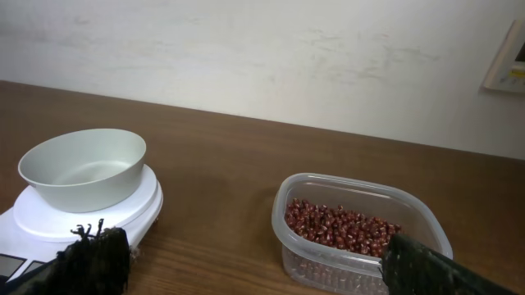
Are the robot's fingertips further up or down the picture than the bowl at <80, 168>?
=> Down
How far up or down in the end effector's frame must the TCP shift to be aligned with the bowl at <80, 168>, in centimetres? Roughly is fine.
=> Down: 9 cm
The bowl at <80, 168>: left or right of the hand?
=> Left
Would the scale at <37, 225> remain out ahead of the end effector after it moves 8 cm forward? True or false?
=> True
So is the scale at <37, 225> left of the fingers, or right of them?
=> Left
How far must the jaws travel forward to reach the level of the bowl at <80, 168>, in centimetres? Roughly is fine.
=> 22 cm
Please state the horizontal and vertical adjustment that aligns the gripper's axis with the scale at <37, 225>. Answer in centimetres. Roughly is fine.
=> Left: 22 cm, down: 11 cm
